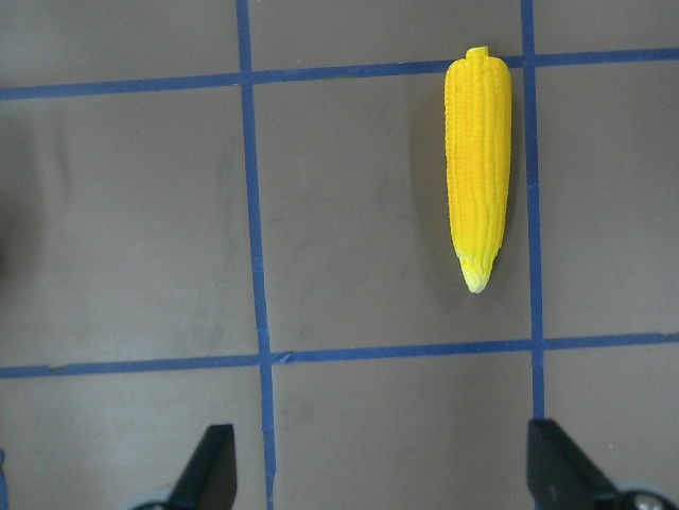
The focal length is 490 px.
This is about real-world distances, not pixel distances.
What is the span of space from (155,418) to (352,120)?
312mm

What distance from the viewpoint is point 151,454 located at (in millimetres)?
439

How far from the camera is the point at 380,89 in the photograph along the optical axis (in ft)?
1.352

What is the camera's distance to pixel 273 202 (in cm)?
42.1

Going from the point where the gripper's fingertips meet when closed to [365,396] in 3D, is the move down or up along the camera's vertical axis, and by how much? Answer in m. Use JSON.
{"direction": "down", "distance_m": 0.065}

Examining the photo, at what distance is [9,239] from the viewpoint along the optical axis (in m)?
0.425

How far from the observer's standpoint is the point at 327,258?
42.4 centimetres

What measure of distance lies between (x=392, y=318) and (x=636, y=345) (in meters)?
0.214

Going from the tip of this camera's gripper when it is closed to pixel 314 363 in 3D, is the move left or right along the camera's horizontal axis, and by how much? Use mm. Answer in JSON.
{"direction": "left", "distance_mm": 35}

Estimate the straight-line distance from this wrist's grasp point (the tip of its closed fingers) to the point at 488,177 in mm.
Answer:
264

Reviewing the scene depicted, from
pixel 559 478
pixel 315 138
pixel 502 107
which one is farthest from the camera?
pixel 315 138

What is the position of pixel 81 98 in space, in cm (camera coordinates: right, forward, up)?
(-22.0, 41.5, 13.4)

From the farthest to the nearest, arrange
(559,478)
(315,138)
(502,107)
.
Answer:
(315,138)
(502,107)
(559,478)

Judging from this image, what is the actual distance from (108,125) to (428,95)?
0.271 m

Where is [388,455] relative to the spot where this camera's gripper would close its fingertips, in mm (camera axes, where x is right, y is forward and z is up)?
(30, 276, -118)

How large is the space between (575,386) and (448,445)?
0.123 metres

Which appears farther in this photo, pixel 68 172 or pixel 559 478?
pixel 68 172

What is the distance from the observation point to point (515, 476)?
43.7cm

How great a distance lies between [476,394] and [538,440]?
0.310 meters

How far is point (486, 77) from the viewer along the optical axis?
36.8cm

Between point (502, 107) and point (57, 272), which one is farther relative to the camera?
point (57, 272)

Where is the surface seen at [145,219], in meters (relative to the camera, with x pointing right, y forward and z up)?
(-0.167, 0.423, 0.032)

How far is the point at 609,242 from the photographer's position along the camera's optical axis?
42.0 centimetres

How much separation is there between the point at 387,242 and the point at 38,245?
30.2 cm

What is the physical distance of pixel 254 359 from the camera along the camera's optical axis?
43.2 centimetres

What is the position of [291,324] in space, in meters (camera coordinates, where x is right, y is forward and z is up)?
(-0.043, 0.429, -0.059)
